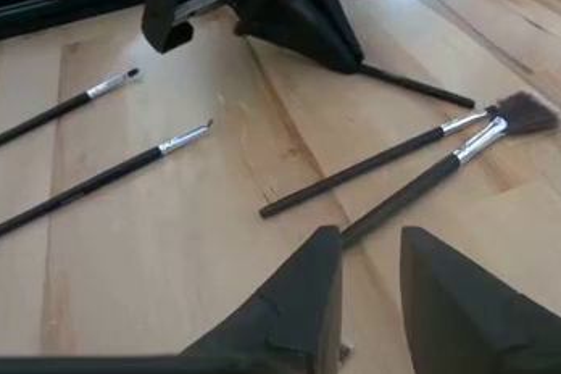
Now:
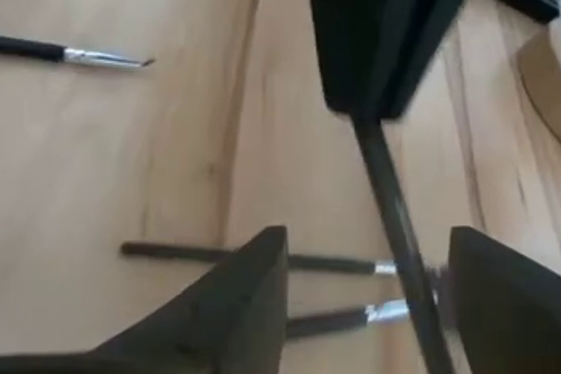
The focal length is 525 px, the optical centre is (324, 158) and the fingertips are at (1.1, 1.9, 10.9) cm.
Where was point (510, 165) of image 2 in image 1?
[513, 16]
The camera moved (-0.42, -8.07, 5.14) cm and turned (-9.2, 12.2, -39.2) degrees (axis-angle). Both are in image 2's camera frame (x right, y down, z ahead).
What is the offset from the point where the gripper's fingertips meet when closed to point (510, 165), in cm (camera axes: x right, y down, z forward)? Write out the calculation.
In image 1: (513, 16)
Lens distortion: small
Without the rotation = (513, 16) rotated by (9.2, -12.2, 39.2) degrees = (478, 54)
Shift in y = 54 − 165 = -111 px
Pixels from centre = 54 − 158 = -104 px
Depth = (focal length × move down − pixels from centre × move ahead) ÷ shift = (525 × (-8.07) − (-104) × 5.14) ÷ (-111) = (-4236.75 − (-534.56)) ÷ (-111) = -3702.19 ÷ (-111) = 33.4 cm
Right of the camera = (x − centre x) × depth ÷ focal length = (510 − 324) × 33.4 ÷ 525 = 11.8 cm
Down from the camera = (y − centre y) × depth ÷ focal length = (165 − 158) × 33.4 ÷ 525 = 0.4 cm
From the fingertips = (right, down, depth) − fingertips = (11.8, 0.4, 33.4) − (1.1, 1.9, 10.9) = (10.7, -1.5, 22.5) cm
If I closed now, would that point be between the fingertips? no
